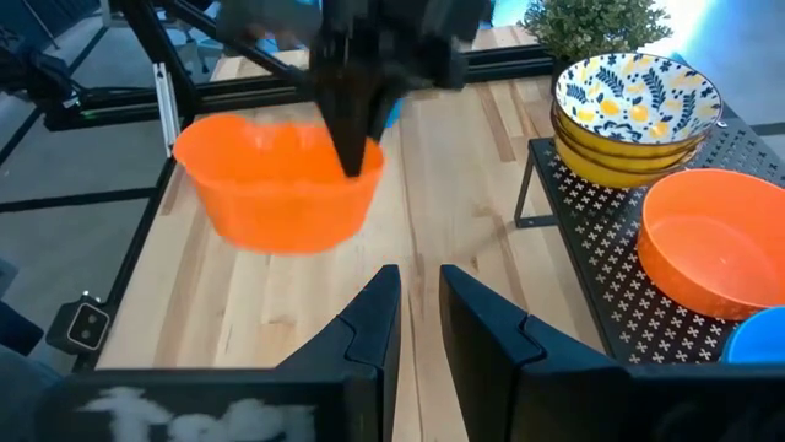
From the wrist camera, does the cream patterned mini bowl @ 635,100 show up left or right of the gripper? Format: JSON

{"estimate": "right"}

How far forward, along the gripper's axis, is the orange bowl @ 713,232 from the tips of the jaws in inches? Format: JSON

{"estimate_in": 7.9}

In gripper-forward terms, how far away is the blue bowl @ 756,341 from the tips in inches? Format: JSON

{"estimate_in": 3.8}

How far should I advance the hand so its fingertips are level with the cream patterned mini bowl @ 635,100 in inches? Format: JSON

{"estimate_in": 11.0}

